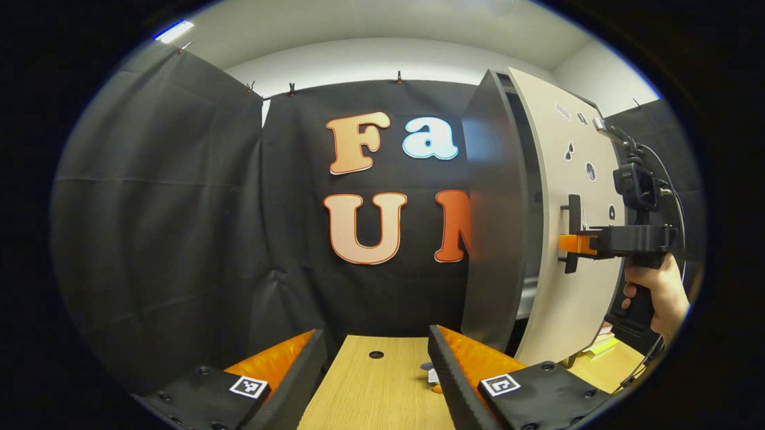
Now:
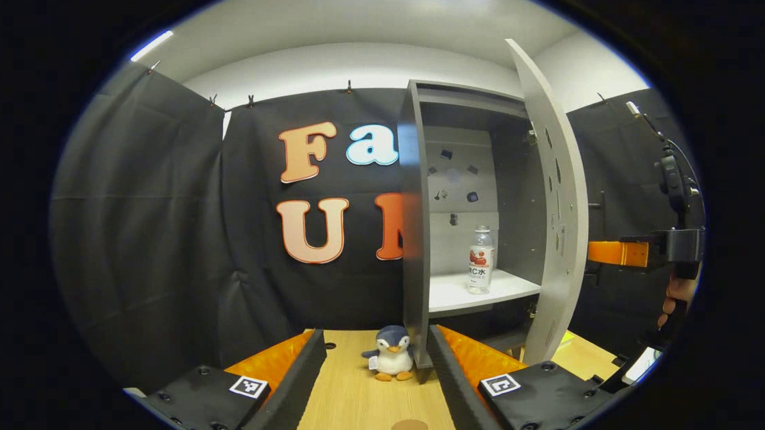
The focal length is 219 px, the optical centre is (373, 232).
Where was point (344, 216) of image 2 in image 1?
[401, 213]
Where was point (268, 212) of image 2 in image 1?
[313, 207]
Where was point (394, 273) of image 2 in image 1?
[456, 276]
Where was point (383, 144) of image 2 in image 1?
[441, 137]
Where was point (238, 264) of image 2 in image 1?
[276, 262]
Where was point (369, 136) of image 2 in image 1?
[426, 128]
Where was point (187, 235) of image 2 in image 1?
[220, 228]
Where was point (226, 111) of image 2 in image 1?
[265, 99]
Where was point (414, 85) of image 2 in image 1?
[495, 75]
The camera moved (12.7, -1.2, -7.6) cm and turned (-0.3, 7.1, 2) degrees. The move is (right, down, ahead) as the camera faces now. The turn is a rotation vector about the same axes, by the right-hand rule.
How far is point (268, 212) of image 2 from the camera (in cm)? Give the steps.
Match in image 1: (313, 207)
Lens distortion: too large to triangulate
Estimated depth ≈ 94.7 cm
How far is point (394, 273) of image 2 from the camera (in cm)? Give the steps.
Match in image 1: (456, 276)
Lens distortion: too large to triangulate
Estimated depth ≈ 93.7 cm
